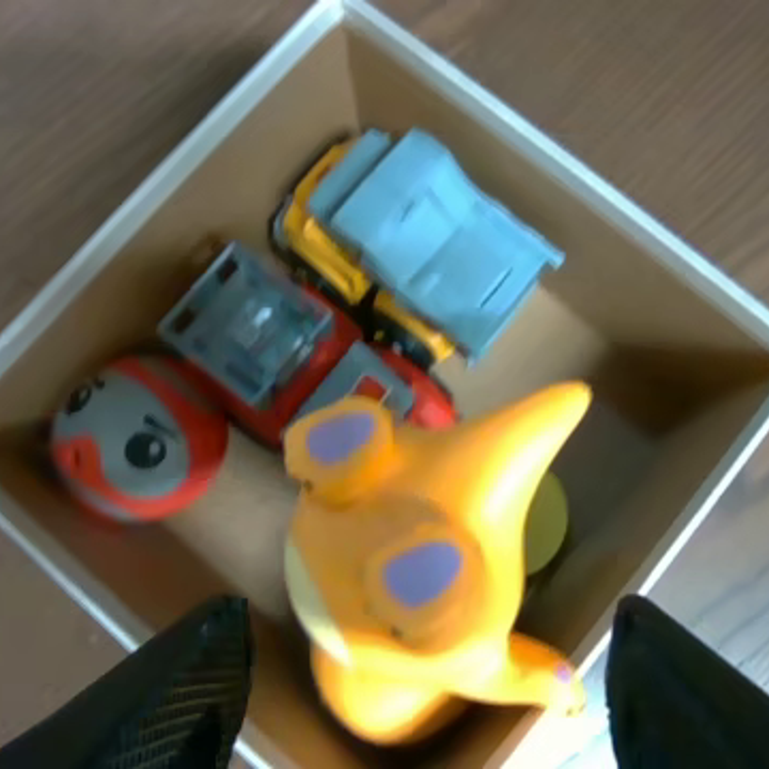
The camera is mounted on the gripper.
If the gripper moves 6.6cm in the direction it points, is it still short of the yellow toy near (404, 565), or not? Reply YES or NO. NO
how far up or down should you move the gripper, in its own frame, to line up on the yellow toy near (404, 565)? 3.0cm down
